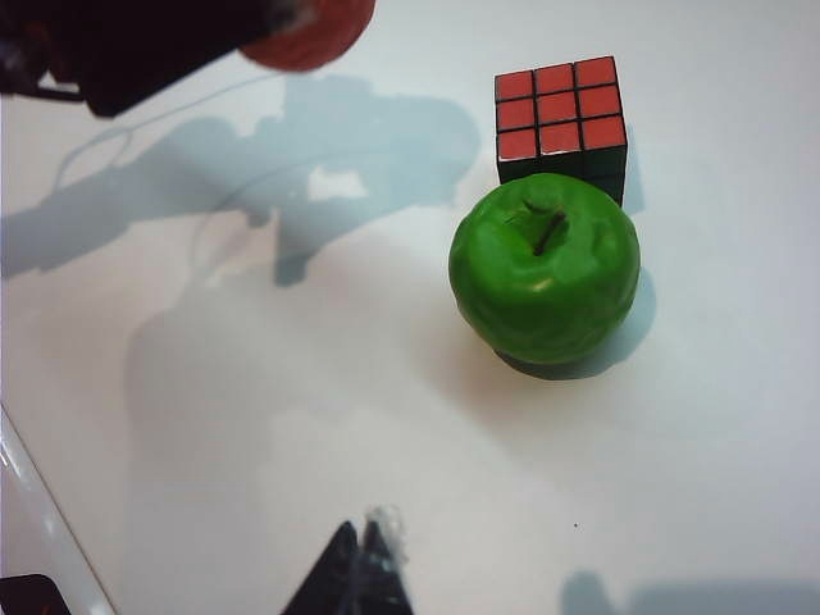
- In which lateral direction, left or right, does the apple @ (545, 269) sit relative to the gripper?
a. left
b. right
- b
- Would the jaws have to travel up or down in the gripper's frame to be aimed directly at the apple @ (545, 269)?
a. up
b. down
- b
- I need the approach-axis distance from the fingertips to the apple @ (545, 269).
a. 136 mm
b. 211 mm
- a
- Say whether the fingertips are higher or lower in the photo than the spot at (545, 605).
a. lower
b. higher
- b
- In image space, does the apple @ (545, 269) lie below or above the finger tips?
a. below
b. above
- b
